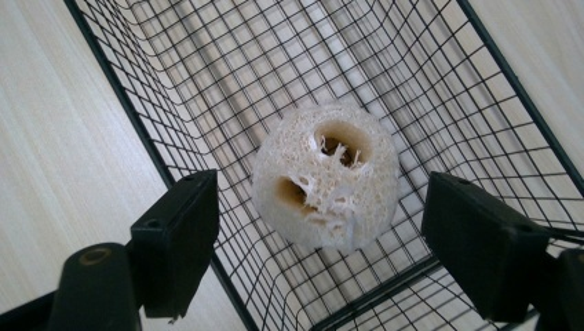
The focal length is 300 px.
* **the basket vs the loofah sponge nearer:** The loofah sponge.
* **width across the loofah sponge:** 57 millimetres.
